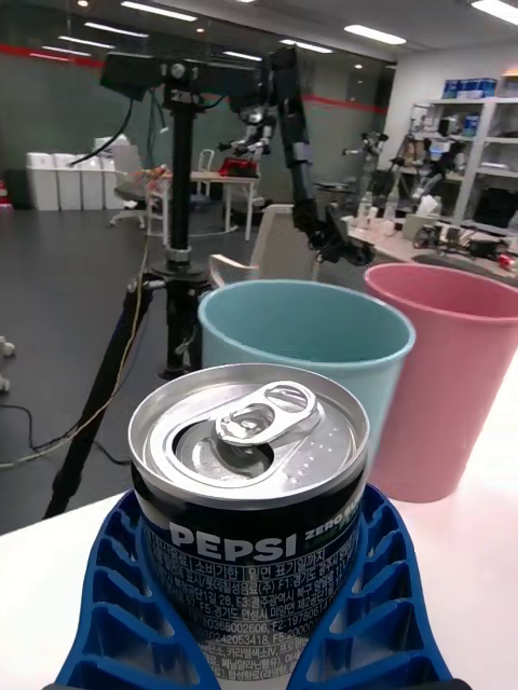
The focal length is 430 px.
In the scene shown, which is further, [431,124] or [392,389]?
[431,124]

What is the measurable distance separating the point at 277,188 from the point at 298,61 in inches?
236.53

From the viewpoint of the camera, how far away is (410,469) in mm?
438

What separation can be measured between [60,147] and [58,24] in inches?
56.81

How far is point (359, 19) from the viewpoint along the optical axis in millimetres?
5854

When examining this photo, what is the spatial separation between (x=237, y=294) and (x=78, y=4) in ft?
23.062

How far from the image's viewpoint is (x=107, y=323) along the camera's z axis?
2754mm

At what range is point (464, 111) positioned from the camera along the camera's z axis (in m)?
6.473

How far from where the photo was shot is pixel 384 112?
23.902 ft

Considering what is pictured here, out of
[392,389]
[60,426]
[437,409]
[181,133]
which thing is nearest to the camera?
[392,389]

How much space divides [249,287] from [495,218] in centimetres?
755.6

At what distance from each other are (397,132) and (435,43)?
50.80 inches

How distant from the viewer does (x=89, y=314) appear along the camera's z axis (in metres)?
2.869

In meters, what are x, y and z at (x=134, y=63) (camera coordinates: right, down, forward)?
(-0.172, -0.397, 0.585)

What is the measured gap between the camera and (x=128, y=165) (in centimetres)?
512.7

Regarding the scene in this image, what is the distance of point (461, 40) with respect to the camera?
6.210m

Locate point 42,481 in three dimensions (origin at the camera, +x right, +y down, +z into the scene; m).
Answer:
(-0.778, 0.487, 1.524)

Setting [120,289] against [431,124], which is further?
[431,124]

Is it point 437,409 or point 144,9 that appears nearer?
point 437,409

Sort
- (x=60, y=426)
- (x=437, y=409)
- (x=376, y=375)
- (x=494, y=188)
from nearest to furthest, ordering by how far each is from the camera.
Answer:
1. (x=376, y=375)
2. (x=437, y=409)
3. (x=60, y=426)
4. (x=494, y=188)

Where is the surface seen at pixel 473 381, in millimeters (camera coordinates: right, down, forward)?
(196, 31, 383)

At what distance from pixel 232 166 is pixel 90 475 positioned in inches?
152.43

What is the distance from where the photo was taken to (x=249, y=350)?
10.48 inches
